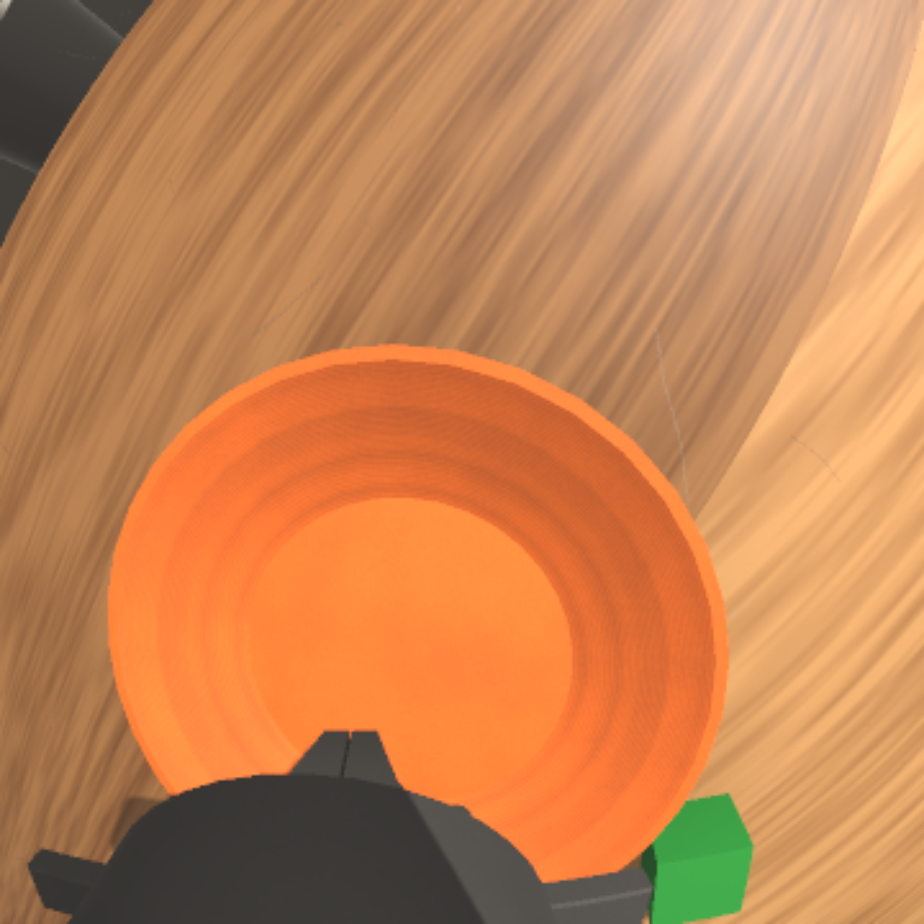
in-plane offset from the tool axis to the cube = 0.08 meters to the right, 0.03 meters down
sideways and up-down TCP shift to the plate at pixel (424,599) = 0.02 meters to the right, 0.03 meters up
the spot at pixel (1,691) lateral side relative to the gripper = left
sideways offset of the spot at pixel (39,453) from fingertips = 0.10 meters to the left
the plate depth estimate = 0.14 meters
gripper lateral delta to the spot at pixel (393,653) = 0.01 meters to the right
